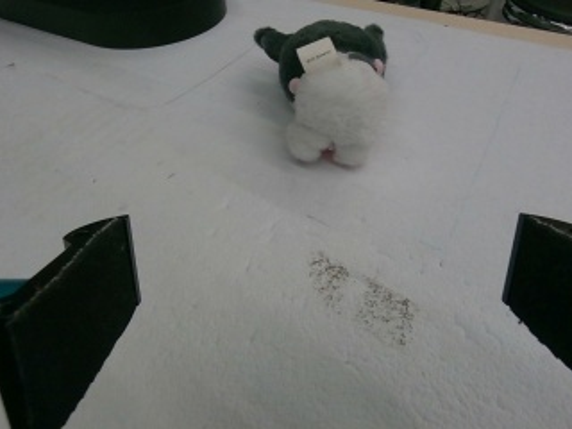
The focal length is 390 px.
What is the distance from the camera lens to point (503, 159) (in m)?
0.225

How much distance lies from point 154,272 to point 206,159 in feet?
0.266

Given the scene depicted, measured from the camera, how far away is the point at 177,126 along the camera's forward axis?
0.837 feet

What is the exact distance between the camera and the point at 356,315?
16.2 centimetres

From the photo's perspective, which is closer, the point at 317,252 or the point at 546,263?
the point at 546,263

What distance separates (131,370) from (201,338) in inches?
1.11

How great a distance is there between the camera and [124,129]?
0.254 m

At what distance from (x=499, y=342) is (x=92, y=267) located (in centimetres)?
15.0

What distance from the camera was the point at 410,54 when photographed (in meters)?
0.316

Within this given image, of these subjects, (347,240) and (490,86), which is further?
(490,86)

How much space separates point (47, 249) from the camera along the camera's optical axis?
0.187 metres

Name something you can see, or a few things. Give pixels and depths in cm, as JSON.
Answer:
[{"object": "plush toy", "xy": [331, 84], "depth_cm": 18.9}]

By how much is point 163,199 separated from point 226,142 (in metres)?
0.057

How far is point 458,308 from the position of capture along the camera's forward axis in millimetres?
163

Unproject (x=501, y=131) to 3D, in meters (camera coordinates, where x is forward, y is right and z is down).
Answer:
(0.244, 0.134, -0.052)

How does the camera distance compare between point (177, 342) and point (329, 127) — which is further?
point (329, 127)

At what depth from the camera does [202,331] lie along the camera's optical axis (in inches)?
6.20

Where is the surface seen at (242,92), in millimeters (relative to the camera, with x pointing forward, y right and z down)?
(283, -32, -89)
